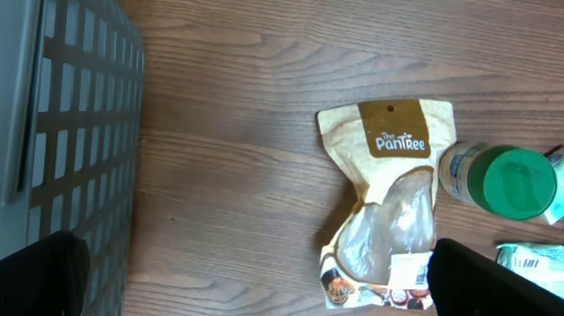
- Is the grey basket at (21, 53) at a distance of less than 0.2m from the tips of the gripper fingers?
[A] No [B] Yes
- B
- Along the gripper's pointing direction, would the green cap lie beyond a 0.4m advance?
[A] Yes [B] No
- B
- Does reaching the green cap mean moving the hand left or right?
[A] left [B] right
- B
